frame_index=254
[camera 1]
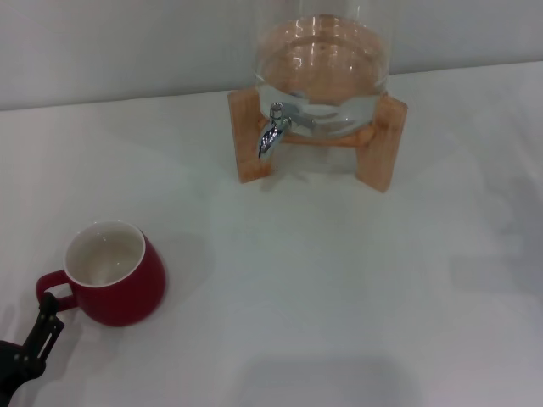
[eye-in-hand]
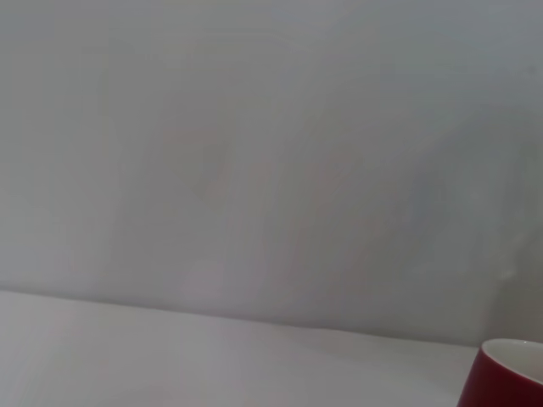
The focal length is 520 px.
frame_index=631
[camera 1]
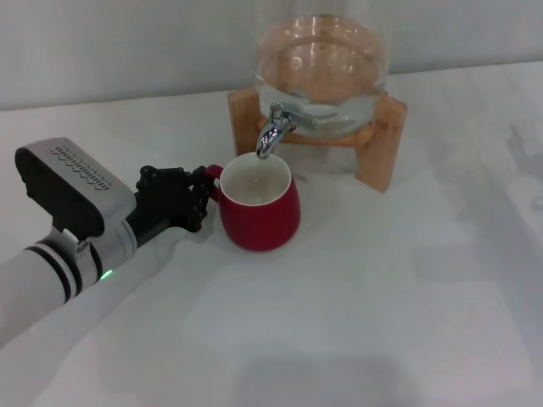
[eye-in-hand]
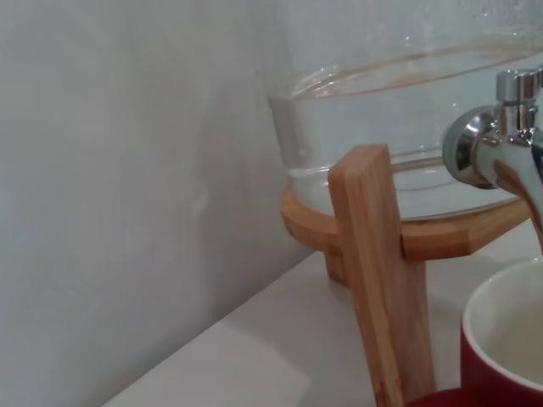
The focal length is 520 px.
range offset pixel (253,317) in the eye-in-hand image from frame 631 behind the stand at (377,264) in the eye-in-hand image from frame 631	177 mm.
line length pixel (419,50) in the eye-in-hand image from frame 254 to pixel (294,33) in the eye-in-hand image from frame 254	128 mm.
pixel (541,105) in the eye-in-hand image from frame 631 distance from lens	199 mm.
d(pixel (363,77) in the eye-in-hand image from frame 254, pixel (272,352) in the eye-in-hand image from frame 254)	277 mm.
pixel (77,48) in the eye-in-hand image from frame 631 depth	297 mm.
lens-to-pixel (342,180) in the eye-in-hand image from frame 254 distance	528 mm.
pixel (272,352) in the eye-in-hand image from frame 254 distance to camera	452 mm.
